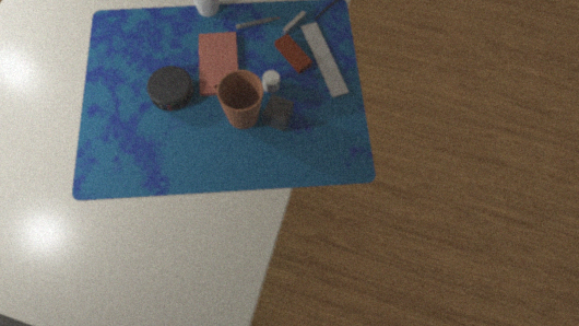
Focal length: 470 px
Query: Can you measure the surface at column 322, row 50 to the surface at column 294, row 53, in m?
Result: around 0.062 m
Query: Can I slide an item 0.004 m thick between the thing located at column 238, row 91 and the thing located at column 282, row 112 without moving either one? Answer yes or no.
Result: yes
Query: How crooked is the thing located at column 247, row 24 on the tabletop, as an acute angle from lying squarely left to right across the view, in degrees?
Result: around 16 deg
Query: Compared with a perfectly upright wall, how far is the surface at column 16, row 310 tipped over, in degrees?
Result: around 90 deg
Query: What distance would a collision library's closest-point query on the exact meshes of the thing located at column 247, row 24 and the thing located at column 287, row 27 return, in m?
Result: around 0.029 m
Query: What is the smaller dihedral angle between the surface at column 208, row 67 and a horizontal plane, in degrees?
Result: around 0 deg
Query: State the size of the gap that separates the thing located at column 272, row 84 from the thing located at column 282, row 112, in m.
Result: around 0.026 m
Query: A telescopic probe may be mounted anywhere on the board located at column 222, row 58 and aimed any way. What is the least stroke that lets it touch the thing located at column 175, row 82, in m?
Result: around 0.012 m
